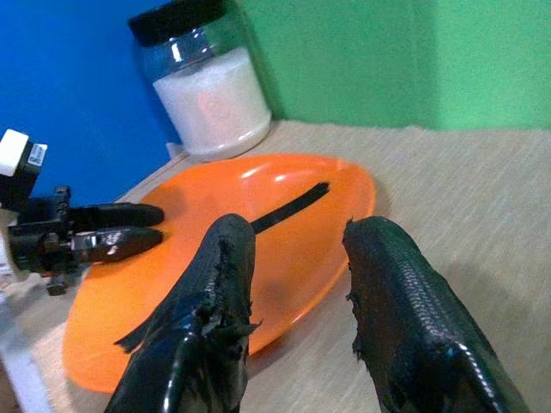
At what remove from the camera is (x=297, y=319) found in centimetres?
18.5

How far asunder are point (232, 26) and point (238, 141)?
0.390 feet

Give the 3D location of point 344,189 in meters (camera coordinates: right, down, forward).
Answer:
(0.053, -0.010, 0.264)

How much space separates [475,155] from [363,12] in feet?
0.470

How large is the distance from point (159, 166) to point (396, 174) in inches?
11.64

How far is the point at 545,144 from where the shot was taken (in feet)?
0.797

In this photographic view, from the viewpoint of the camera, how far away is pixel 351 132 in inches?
13.77

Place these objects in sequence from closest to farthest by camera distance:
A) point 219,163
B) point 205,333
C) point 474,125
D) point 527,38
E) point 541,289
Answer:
point 205,333, point 541,289, point 527,38, point 474,125, point 219,163

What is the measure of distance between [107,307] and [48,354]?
0.047m

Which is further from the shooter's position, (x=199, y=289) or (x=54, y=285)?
(x=54, y=285)

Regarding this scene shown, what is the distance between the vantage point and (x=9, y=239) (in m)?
0.251

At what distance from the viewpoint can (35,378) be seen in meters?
0.227

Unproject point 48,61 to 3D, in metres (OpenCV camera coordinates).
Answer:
(-0.230, -0.143, 0.351)

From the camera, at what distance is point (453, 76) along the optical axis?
0.857 feet

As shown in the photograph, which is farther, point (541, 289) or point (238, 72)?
point (238, 72)

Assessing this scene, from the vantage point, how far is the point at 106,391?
0.188 meters

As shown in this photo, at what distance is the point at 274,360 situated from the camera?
0.591 ft

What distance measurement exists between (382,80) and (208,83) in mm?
169

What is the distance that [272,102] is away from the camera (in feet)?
1.373

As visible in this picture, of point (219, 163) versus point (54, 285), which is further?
point (219, 163)

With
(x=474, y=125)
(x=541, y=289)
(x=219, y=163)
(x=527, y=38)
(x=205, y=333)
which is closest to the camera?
(x=205, y=333)

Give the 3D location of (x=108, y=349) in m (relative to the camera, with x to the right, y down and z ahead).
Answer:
(-0.106, 0.094, 0.220)

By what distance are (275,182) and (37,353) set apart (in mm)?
219
